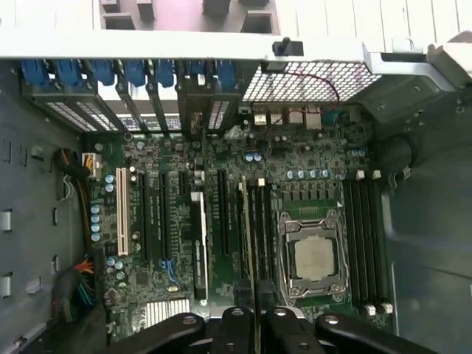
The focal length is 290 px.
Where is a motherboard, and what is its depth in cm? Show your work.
Pixel: (269, 204)
Edges: (92, 238), (380, 216)
Span in pixels = sqrt((380 - 92)**2 + (238 - 216)**2) = 289 px
Actual span ~ 31.5 cm
Depth = focal length * actual span / span in pixels = 290 * 31.5 / 289 = 31.6 cm
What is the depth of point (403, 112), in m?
0.263
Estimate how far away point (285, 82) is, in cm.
24.4
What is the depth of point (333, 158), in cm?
33.7
